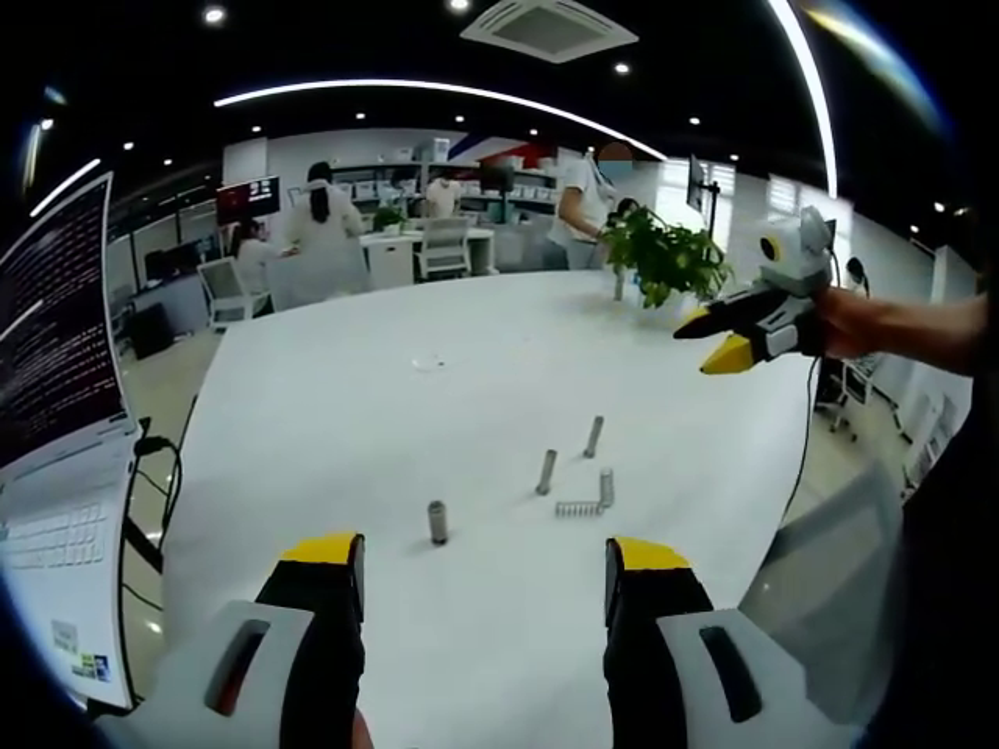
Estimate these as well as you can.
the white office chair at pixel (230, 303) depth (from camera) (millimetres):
1826
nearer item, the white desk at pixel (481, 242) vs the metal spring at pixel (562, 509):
metal spring
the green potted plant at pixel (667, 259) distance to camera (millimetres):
721
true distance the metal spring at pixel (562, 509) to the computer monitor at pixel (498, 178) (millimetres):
4357
